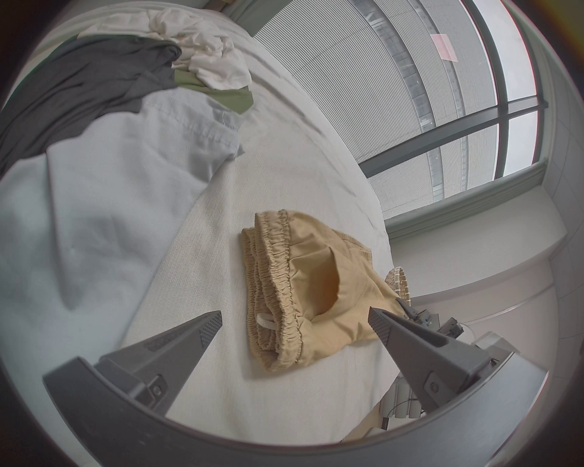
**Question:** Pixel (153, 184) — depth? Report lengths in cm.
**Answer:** Around 9.8 cm.

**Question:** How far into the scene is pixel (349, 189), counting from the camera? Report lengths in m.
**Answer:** Around 0.575 m.

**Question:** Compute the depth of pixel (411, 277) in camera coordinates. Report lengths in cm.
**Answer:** Around 149.9 cm.

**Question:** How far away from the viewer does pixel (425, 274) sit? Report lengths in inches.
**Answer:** Around 55.0 in.

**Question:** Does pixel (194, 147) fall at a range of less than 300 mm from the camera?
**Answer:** Yes.

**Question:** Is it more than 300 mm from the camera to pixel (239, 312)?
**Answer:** No.

